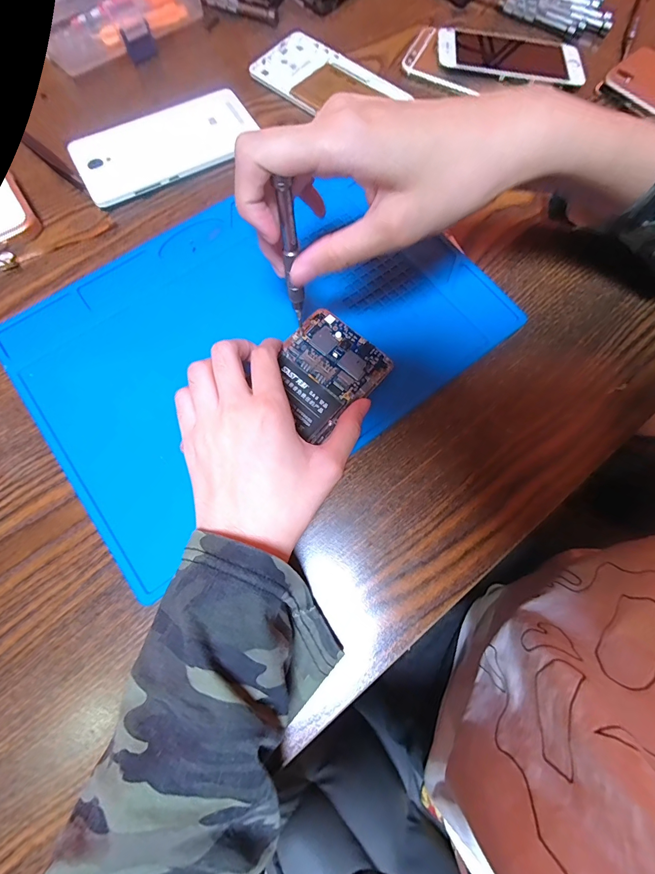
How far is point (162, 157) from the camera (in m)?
0.305
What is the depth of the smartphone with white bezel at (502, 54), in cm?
34.1
